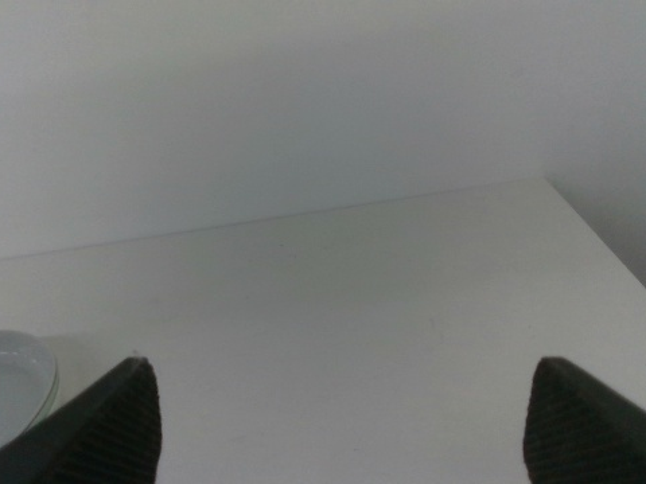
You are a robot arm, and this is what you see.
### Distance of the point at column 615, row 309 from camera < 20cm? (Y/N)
N

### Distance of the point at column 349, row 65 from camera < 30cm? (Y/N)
N

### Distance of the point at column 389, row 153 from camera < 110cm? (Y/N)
Y

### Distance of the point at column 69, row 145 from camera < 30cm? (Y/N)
N

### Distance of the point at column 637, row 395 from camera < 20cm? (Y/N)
N

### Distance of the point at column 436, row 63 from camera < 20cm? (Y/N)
N

